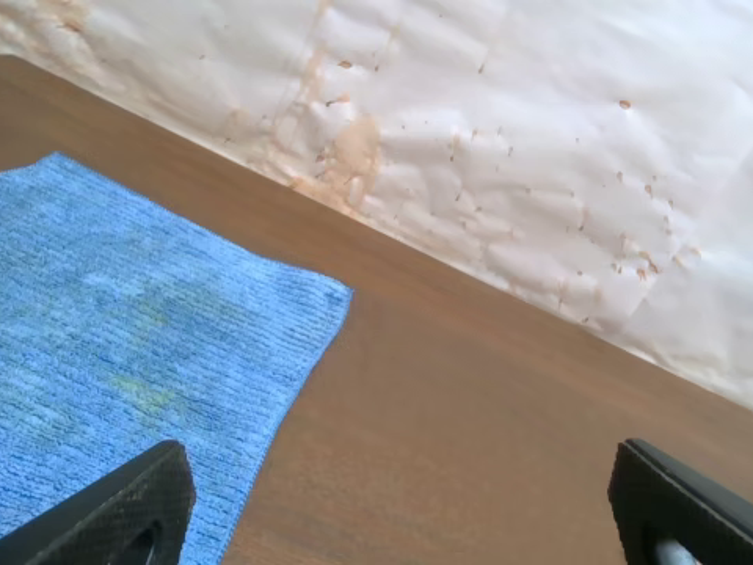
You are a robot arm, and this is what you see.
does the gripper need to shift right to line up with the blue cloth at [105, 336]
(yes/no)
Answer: No
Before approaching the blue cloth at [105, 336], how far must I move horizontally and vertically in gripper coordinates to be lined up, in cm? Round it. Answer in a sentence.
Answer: The in-plane displacement from the gripper axis to the blue cloth at [105, 336] amounts to 19 centimeters to the left and 9 centimeters down.
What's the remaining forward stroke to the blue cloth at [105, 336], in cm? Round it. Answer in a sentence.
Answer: The fingertips would come level with the blue cloth at [105, 336] after a forward move of 18 centimeters.
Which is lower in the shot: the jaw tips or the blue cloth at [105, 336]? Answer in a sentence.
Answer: The jaw tips are lower in the shot.
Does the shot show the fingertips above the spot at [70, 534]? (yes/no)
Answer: Yes.
